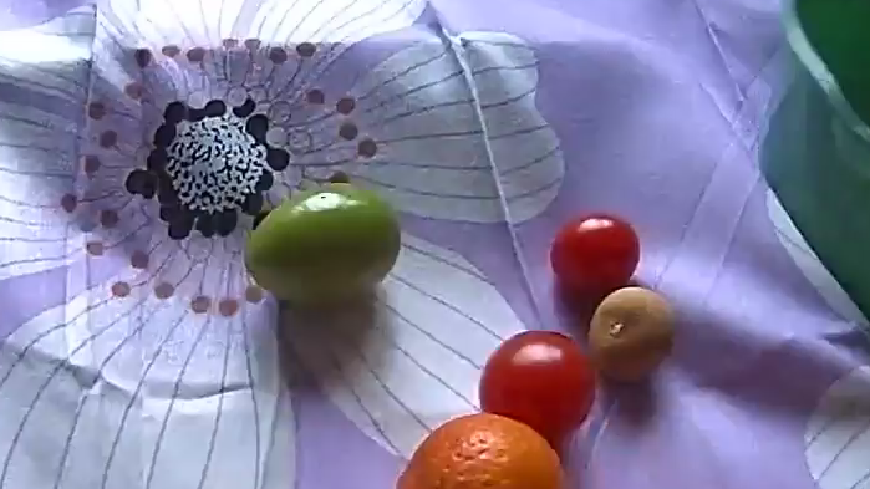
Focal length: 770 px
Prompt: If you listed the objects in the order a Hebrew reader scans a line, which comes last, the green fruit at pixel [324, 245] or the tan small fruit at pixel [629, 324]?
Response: the green fruit

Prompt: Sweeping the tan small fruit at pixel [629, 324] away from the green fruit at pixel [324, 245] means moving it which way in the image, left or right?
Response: right

